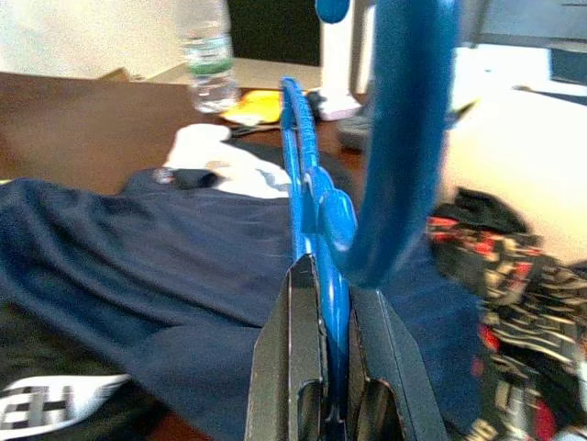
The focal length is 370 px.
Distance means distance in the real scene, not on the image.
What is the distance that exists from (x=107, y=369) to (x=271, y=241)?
0.14 metres

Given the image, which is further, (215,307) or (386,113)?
(215,307)

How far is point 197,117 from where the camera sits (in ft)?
2.20

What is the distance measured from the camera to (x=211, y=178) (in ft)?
1.19

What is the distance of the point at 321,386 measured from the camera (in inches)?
2.58

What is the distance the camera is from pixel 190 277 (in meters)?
0.27

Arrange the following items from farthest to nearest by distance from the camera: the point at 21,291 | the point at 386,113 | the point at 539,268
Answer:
the point at 539,268
the point at 21,291
the point at 386,113

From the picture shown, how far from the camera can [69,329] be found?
0.742 feet

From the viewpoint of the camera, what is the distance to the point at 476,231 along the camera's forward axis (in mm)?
643

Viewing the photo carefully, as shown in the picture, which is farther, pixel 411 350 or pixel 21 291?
pixel 21 291

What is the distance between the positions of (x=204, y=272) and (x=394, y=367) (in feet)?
0.74

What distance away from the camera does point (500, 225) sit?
2.001 ft

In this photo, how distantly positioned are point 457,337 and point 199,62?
0.54 m

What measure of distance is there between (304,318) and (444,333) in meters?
0.25

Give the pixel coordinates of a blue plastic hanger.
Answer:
[316,197]

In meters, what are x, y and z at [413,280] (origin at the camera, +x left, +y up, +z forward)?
(-0.100, -0.051, 0.307)

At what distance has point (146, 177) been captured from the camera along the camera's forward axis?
38.2 cm

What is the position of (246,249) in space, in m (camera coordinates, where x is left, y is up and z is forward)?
(0.033, -0.024, 0.292)
